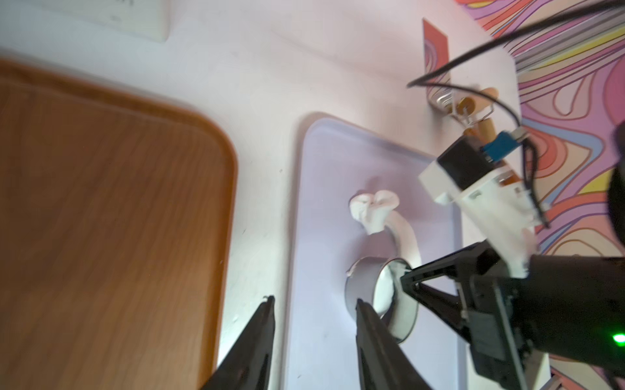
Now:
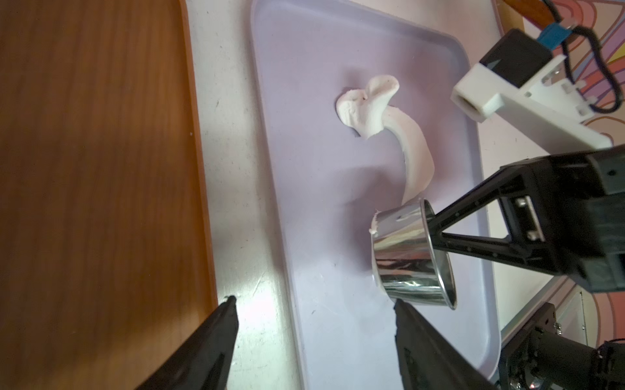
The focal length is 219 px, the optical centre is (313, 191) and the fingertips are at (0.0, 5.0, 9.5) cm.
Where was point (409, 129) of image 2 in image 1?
[405, 231]
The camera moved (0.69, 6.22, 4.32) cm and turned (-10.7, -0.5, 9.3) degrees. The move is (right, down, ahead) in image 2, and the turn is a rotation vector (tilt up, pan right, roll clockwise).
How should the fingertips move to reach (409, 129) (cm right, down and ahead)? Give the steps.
In image 1: (405, 231)
Lens distortion: small, but non-square pixels can throw off triangulation
Depth ≈ 21.5 cm
Right of the camera ≈ 9.5 cm
Down from the camera ≈ -5.7 cm
From the fingertips = (right, down, depth) − fingertips = (9.5, -5.7, 21.5) − (0.0, 5.0, 9.5) = (9.5, -10.7, 12.0) cm
Would the fingertips close on that exact spot? no
